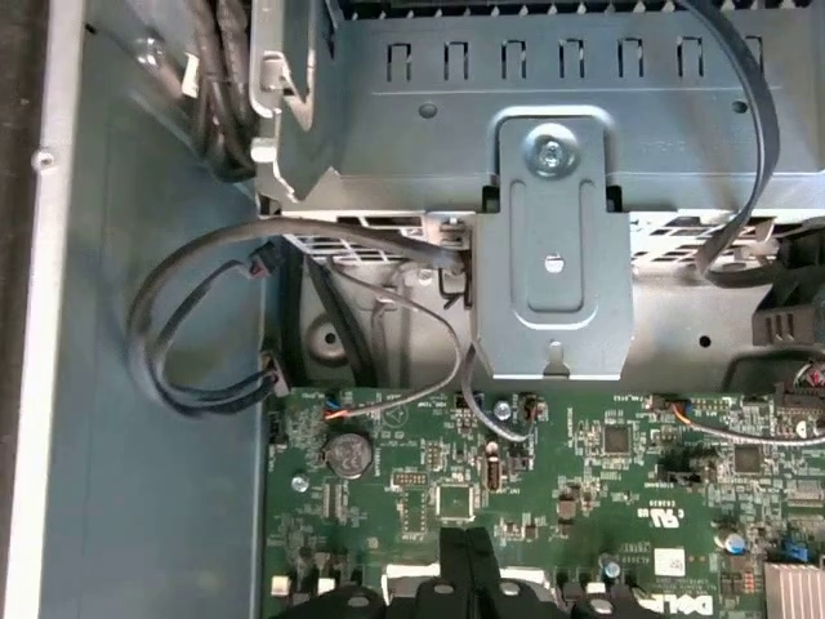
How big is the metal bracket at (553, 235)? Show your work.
Actual span ≈ 8.3 cm
Endpoints: (553, 119), (553, 375)
Span in the image = 375 - 119 = 256 px
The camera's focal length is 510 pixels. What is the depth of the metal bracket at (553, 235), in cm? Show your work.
Depth = focal length · actual span / span in the image = 510 · 8.3 / 256 = 16.5 cm
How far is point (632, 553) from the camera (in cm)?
22.8
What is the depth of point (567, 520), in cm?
23.1
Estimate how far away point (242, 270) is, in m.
0.182
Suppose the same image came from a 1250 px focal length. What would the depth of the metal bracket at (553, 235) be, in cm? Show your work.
Depth = focal length · actual span / span in the image = 1250 · 8.3 / 256 = 40.5 cm
